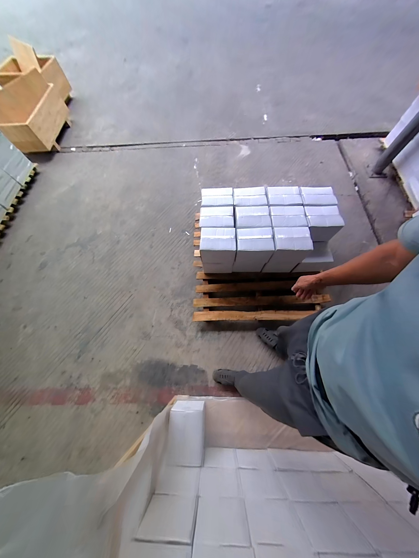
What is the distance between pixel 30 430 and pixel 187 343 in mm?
1157

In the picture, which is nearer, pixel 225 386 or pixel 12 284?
pixel 225 386

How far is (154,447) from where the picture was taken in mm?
762

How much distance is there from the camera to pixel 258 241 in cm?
111.6

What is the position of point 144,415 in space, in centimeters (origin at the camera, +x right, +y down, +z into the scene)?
(-42.1, 89.4, 115.7)

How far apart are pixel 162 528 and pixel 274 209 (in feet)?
5.041

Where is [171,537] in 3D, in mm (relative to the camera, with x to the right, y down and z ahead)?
(-114, 765, 525)

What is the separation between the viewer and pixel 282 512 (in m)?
0.614

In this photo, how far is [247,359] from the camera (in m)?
1.276

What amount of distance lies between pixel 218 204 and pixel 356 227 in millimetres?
1408

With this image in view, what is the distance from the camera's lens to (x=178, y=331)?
1351mm

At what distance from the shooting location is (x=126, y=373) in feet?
4.135

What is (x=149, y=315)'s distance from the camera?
1.413 meters

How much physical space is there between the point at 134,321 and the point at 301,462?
130.8cm

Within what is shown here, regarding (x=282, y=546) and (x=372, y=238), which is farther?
(x=372, y=238)

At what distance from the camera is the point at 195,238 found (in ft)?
5.199

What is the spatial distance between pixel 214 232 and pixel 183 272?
0.540 m

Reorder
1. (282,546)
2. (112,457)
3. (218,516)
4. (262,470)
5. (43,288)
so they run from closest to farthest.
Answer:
(282,546) < (218,516) < (262,470) < (112,457) < (43,288)

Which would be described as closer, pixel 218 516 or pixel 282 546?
pixel 282 546

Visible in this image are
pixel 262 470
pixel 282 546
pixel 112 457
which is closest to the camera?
pixel 282 546

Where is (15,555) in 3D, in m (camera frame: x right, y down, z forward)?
(-0.358, 0.510, 0.327)

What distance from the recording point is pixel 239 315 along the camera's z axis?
1.309 m

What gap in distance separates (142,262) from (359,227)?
208.7cm
